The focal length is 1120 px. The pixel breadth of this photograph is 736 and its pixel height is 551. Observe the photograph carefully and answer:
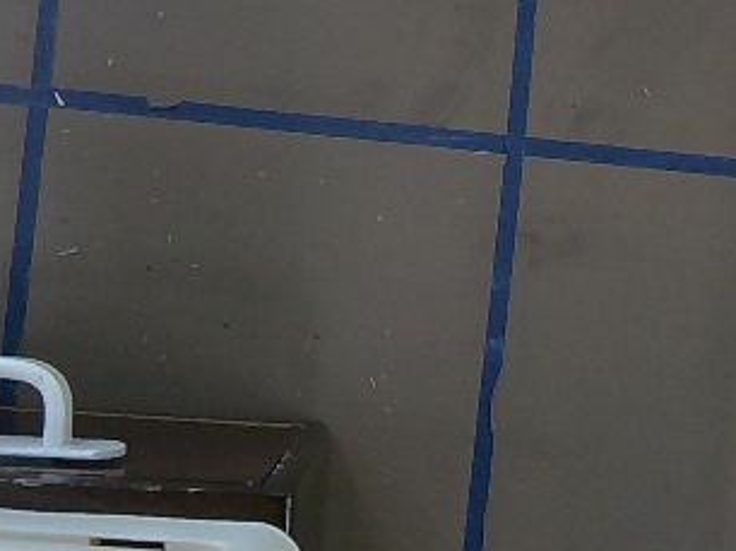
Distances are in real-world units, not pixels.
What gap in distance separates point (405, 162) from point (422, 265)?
54mm

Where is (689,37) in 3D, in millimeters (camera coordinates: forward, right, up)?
(576, 167, 124)

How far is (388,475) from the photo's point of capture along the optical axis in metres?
0.573

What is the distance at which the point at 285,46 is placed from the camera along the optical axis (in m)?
0.580

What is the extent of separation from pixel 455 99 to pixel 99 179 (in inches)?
7.33

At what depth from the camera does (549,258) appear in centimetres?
57.4

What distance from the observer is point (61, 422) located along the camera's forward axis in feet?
1.383

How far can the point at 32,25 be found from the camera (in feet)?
1.911

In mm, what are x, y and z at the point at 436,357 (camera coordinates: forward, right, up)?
(574, 35, -42)

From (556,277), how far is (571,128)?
0.078 m

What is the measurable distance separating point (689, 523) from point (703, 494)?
1.7 cm

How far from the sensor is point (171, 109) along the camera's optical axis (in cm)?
58.1

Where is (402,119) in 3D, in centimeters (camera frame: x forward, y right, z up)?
(57.8, 1.8, 8.0)

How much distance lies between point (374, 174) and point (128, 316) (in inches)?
5.69

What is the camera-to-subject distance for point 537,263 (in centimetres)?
57.4

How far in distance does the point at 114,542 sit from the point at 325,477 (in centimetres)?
24.5

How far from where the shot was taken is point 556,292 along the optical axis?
574 mm

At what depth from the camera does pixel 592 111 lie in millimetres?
576
